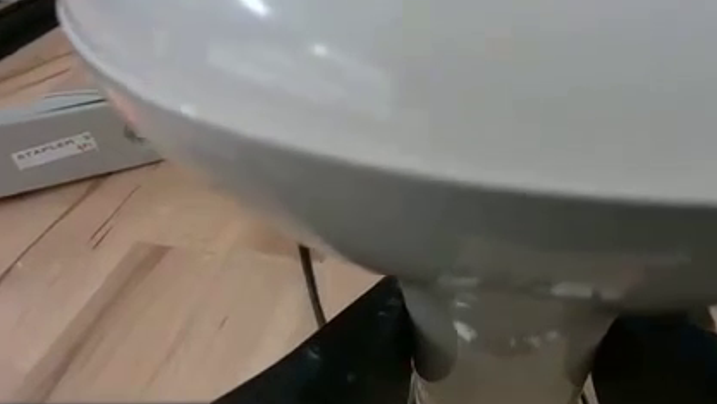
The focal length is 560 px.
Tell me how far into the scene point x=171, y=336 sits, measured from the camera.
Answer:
The camera sees point x=171, y=336 at a depth of 213 mm.
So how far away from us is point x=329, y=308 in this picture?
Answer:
Measured from the camera, point x=329, y=308 is 219 mm away.
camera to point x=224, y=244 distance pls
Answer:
From the lens, point x=224, y=244 is about 249 mm away.
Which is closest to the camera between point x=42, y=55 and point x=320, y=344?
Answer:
From the camera's viewpoint, the closer of point x=42, y=55 and point x=320, y=344 is point x=320, y=344.
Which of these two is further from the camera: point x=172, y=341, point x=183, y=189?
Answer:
Out of point x=172, y=341 and point x=183, y=189, the one further from the camera is point x=183, y=189.
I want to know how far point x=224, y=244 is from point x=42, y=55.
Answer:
Measured in 3D, the distance from point x=224, y=244 to point x=42, y=55 is 231 mm.
